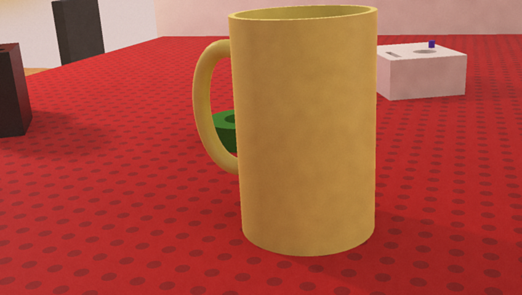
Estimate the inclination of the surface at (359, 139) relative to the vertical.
0 degrees
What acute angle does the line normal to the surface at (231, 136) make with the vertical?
90 degrees
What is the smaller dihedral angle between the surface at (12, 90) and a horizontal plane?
90 degrees
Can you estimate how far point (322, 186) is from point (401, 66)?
32.1 centimetres
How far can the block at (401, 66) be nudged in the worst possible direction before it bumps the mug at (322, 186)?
24.8 centimetres
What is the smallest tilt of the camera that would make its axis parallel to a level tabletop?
18 degrees
